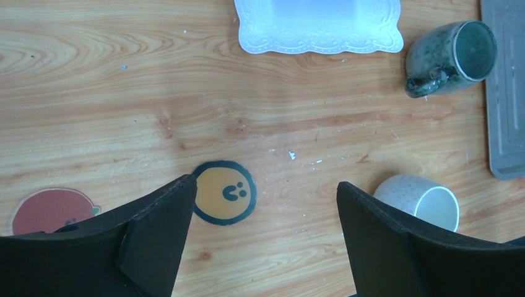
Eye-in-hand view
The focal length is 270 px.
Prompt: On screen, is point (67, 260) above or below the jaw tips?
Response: below

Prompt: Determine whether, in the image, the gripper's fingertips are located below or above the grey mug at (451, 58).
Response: below

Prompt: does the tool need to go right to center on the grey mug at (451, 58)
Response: yes

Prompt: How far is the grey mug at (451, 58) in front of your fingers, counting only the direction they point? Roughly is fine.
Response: about 23 cm

